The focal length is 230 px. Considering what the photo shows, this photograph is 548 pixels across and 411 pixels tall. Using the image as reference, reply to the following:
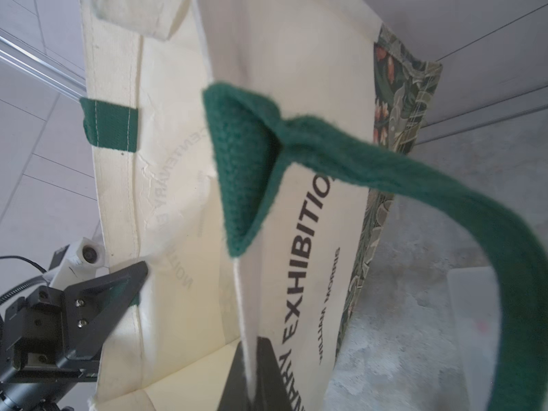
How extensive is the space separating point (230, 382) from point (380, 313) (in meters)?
0.277

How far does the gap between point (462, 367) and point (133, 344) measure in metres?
0.303

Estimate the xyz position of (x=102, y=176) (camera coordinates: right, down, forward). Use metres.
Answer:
(-0.162, -0.026, 0.205)

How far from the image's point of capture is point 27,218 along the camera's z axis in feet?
1.264

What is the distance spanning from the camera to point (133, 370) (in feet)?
0.611

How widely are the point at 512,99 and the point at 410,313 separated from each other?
0.756ft

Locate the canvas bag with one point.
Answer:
(319, 92)

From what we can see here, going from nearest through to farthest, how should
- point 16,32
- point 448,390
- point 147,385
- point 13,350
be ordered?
1. point 13,350
2. point 147,385
3. point 448,390
4. point 16,32

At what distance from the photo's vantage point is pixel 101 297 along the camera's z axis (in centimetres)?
20.0

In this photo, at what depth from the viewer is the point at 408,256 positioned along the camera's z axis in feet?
0.961

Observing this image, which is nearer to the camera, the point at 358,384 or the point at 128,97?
the point at 128,97

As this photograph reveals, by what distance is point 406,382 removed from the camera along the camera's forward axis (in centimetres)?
25.1

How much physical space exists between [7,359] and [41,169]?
1.304ft

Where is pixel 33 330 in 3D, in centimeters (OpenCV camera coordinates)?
(-18.5, 9.0, 15.8)

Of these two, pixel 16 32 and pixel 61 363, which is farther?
pixel 16 32

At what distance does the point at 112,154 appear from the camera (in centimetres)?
20.0

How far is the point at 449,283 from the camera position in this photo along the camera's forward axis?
0.839 feet

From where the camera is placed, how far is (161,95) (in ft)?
0.627
